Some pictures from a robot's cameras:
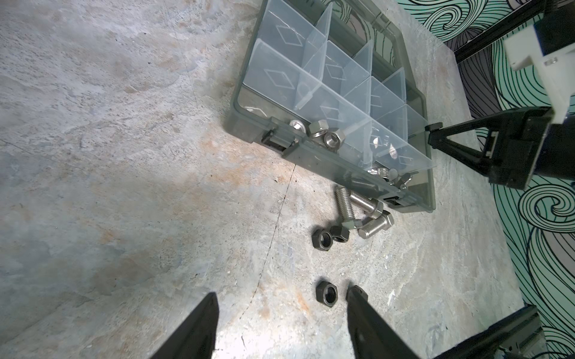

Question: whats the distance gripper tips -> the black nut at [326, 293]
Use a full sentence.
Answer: The black nut at [326, 293] lies roughly 14.3 centimetres from the fingertips.

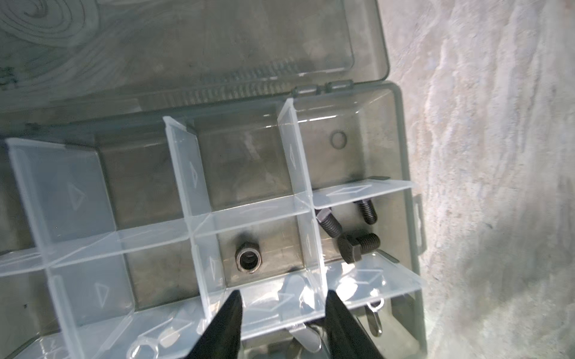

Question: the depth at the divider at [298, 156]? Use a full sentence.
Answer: In this image, the depth of the divider at [298, 156] is roughly 12.0 centimetres.

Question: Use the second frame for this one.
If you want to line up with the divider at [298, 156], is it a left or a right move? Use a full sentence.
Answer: Relative to the gripper, the divider at [298, 156] is on the right.

